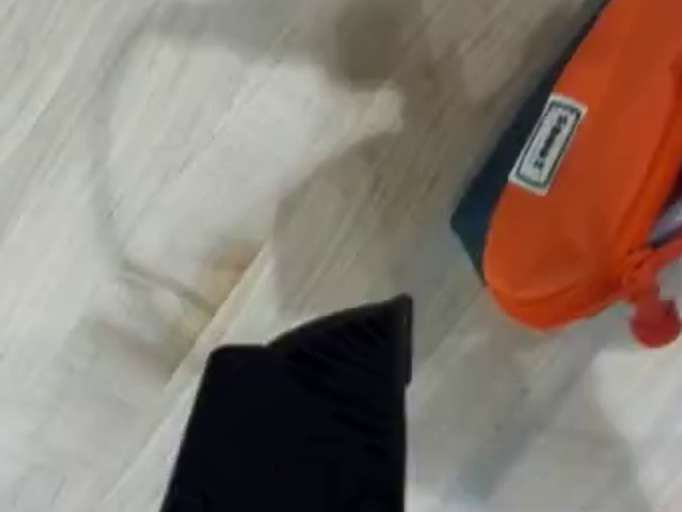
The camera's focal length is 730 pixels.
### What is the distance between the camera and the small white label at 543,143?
Roughly 27.4 centimeters.

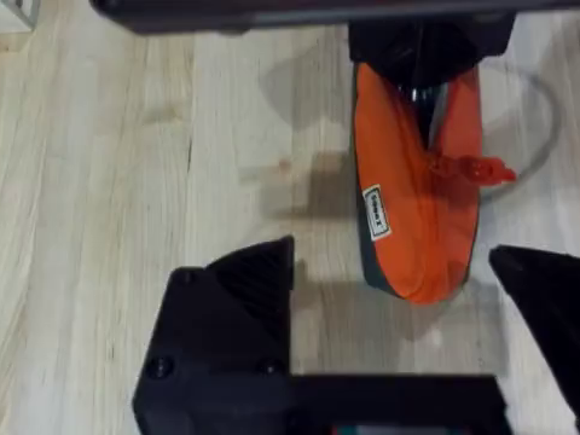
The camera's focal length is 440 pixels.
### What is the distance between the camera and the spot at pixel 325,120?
Roughly 38.1 centimeters.

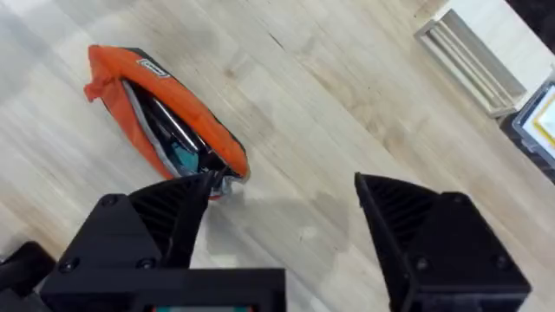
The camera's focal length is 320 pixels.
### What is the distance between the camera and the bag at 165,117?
Roughly 35.9 centimeters.

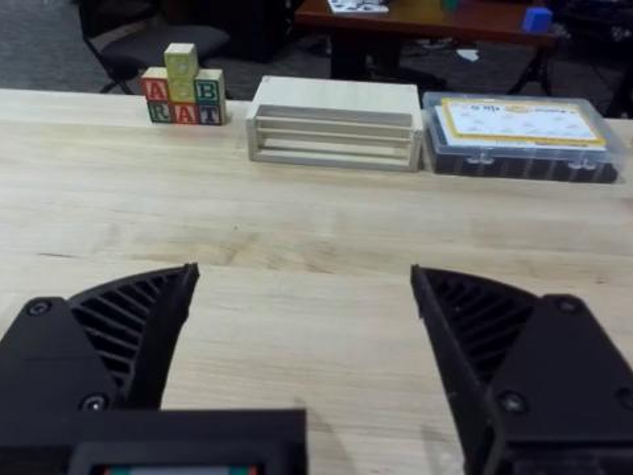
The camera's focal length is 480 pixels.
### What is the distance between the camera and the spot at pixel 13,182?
Roughly 48.5 centimeters.

